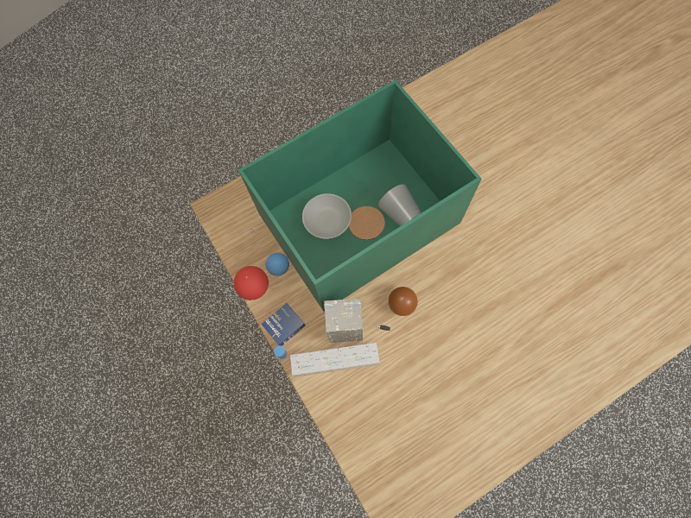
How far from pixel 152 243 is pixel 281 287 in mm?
1209

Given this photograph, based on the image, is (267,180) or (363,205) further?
(363,205)

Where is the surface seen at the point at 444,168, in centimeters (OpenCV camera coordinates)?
(22.2, -20.2, 107.2)

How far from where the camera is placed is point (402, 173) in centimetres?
122.2

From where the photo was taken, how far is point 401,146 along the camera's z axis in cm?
121.4

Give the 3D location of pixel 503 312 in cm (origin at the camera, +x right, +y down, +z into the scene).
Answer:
(36.1, 12.4, 109.5)

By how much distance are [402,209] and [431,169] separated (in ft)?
0.406

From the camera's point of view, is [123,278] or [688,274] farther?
[123,278]

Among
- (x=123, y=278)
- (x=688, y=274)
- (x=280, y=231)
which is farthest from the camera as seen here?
(x=123, y=278)

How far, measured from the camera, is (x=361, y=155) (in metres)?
1.241

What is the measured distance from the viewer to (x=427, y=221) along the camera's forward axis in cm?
99.4

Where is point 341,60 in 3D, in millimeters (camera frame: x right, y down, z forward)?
(-20, -1000, 2414)

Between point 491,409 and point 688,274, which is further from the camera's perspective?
point 688,274

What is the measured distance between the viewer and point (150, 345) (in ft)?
6.417

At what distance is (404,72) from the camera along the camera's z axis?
2.378 metres

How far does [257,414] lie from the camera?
185.1 centimetres

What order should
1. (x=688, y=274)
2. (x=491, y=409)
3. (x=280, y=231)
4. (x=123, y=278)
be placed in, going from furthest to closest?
(x=123, y=278), (x=688, y=274), (x=491, y=409), (x=280, y=231)

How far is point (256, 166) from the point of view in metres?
1.008

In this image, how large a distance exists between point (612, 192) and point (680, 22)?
60.8 centimetres

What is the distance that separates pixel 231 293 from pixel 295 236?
3.091 ft

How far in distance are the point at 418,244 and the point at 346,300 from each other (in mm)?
240

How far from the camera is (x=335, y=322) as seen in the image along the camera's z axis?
38.12 inches

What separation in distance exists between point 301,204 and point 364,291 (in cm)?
27.6
